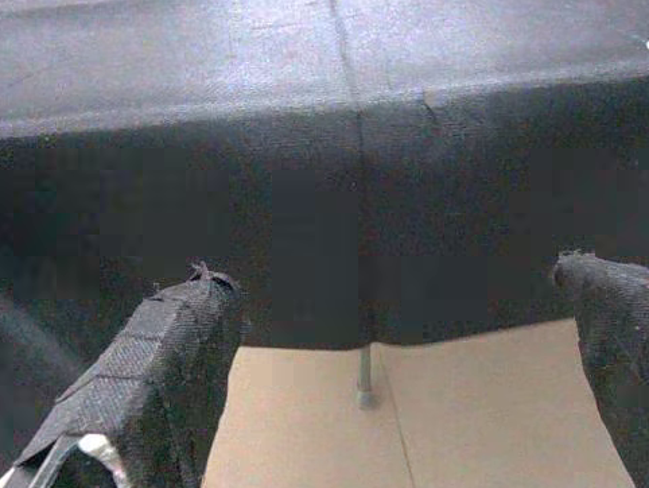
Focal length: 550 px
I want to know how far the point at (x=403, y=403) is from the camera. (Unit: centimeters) 83.0cm
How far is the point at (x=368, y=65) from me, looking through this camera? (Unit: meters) 0.241m
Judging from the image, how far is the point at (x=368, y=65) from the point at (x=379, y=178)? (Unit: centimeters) 5.1cm
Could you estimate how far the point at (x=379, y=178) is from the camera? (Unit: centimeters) 23.9cm
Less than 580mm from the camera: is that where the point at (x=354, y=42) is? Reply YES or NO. YES
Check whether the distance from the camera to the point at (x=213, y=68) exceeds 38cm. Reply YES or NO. NO
